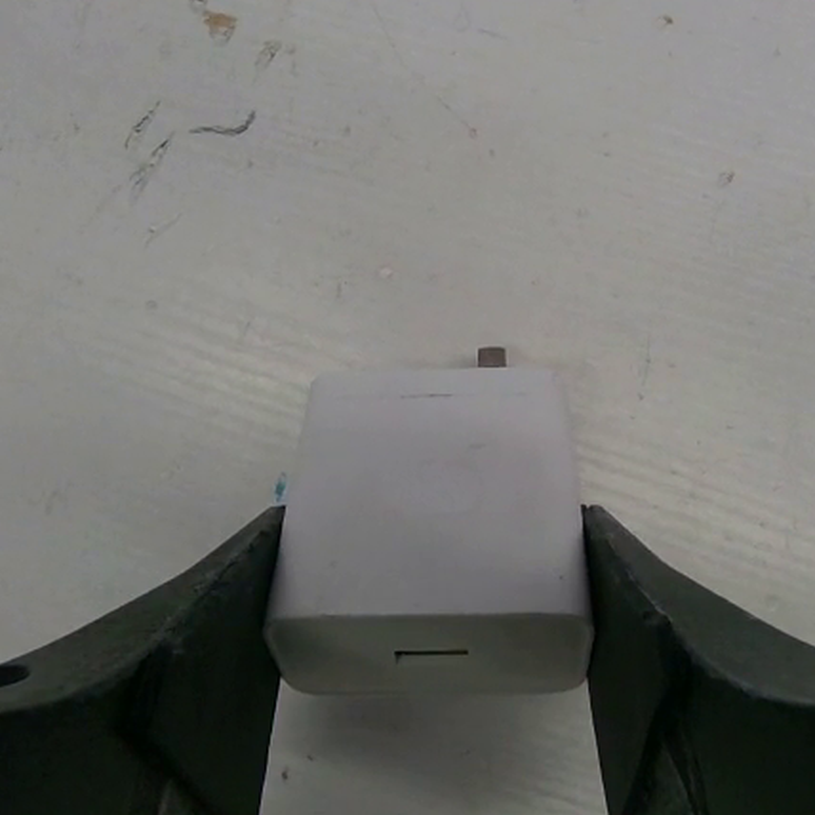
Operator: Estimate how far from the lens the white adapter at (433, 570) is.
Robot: around 12.3cm
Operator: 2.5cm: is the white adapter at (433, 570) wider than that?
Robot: yes
